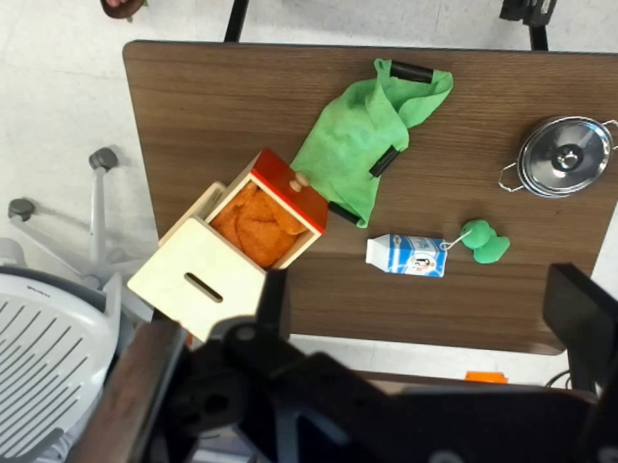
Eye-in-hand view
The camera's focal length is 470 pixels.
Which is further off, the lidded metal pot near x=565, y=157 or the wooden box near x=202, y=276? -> The wooden box
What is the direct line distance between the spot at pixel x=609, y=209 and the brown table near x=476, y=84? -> Roughly 24.7 cm
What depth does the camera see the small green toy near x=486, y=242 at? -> Roughly 62.4 cm
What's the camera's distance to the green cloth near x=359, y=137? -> Roughly 57.7 cm
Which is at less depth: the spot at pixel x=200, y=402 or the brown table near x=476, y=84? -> The spot at pixel x=200, y=402
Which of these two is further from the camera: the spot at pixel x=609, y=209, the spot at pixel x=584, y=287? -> The spot at pixel x=609, y=209
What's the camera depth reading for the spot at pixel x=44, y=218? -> Roughly 169.2 cm
